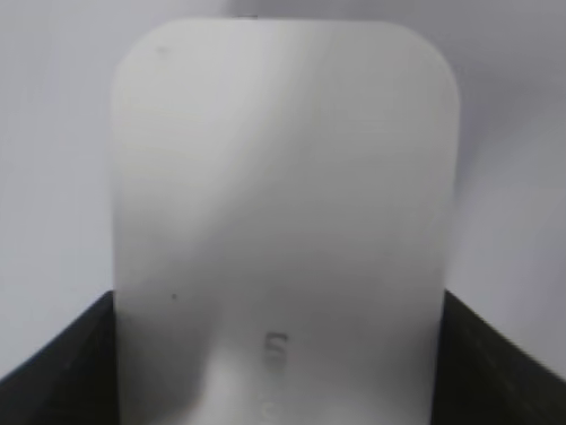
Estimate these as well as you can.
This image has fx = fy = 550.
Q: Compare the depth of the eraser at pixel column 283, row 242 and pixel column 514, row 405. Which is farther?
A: the eraser at pixel column 283, row 242
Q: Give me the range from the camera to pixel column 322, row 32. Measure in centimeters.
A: 10 centimeters
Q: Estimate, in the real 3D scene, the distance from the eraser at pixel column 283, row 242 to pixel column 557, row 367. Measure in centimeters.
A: 13 centimeters
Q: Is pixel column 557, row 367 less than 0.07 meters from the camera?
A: no
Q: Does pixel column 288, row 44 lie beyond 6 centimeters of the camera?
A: yes
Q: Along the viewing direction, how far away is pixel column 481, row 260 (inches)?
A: 7 inches
